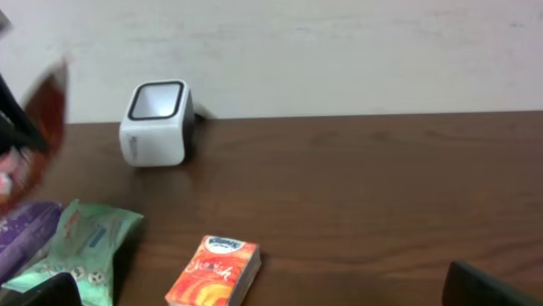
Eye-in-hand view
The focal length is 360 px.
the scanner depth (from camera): 47.4cm
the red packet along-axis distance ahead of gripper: 17.1cm
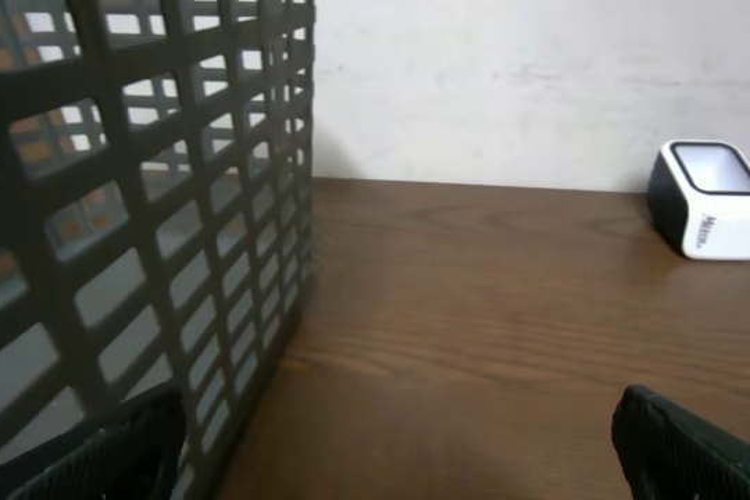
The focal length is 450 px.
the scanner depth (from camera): 41.9cm
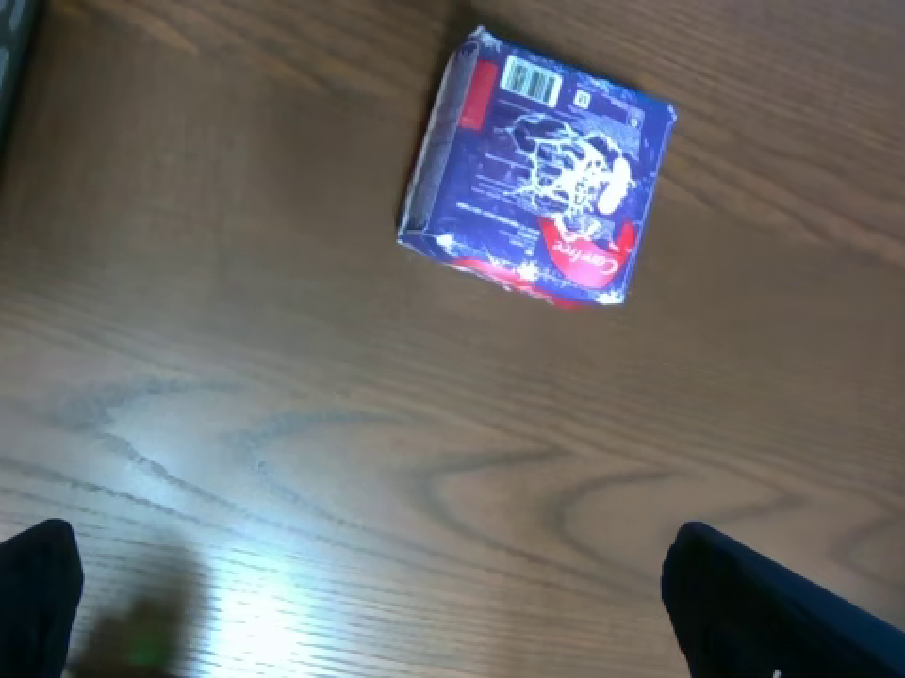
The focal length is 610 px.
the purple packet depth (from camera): 32.8cm
